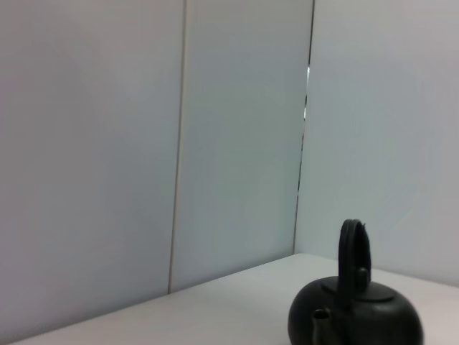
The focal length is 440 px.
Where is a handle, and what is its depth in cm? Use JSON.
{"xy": [354, 258], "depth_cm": 42.7}
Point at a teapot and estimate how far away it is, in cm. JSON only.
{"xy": [345, 309], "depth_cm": 40.8}
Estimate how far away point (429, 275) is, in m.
0.823
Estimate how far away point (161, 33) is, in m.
0.581
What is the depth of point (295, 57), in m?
0.881
